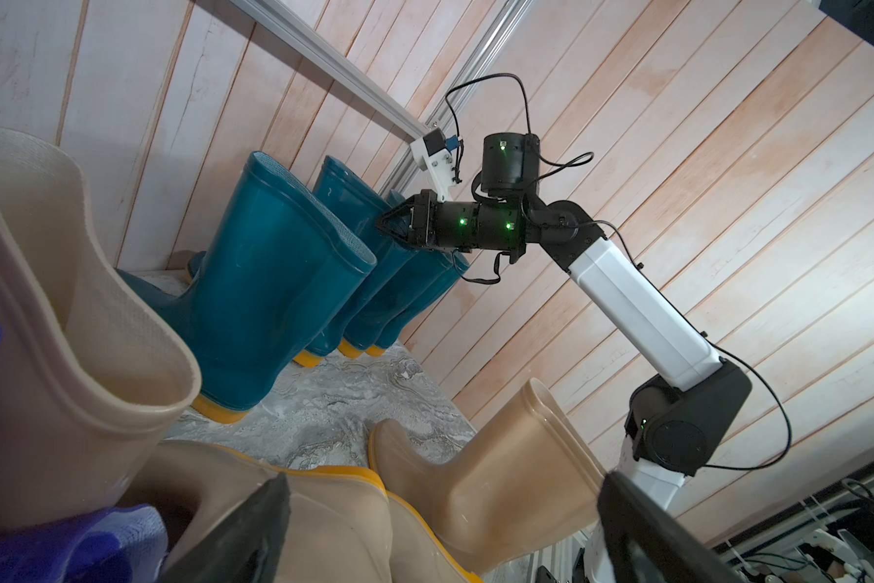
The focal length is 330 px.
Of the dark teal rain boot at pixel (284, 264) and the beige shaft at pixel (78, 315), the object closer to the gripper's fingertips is the beige shaft.
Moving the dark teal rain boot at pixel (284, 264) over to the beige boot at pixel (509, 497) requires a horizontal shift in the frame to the right.
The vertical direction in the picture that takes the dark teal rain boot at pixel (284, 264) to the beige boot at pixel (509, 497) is down.
